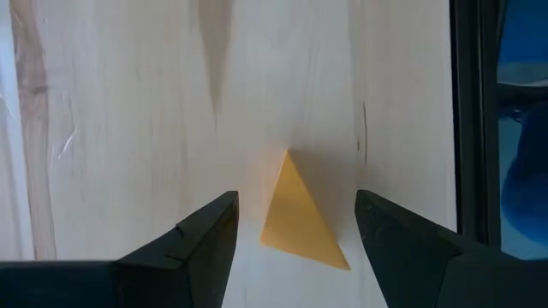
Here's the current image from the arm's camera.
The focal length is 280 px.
Between point <383, 257> and point <348, 216>, which is at greater depth?
Point <348, 216>
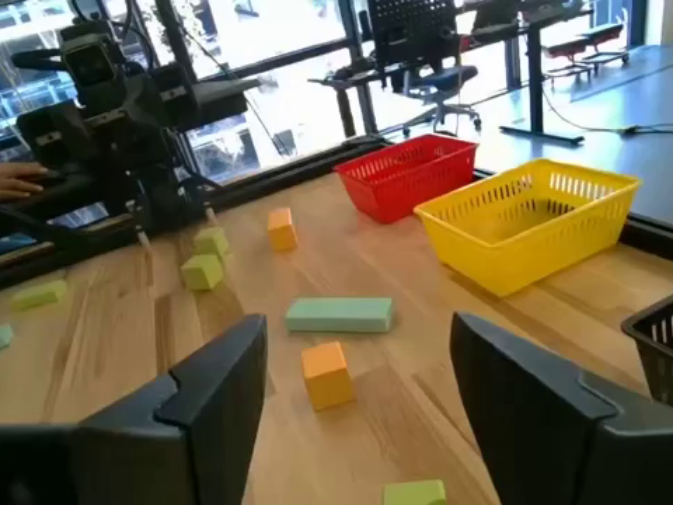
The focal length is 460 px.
Between point <387, 37> and point <623, 39>, which is at greater depth?
Point <623, 39>
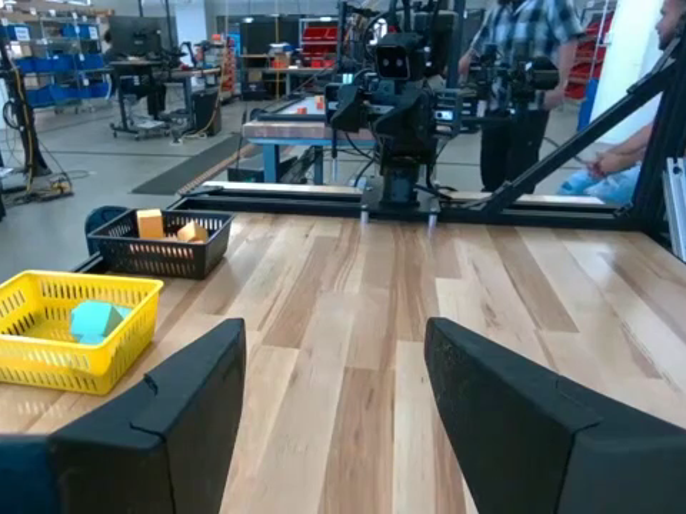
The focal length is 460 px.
Between point <459, 356> and point <170, 436>, which is at greater depth?
Point <459, 356>
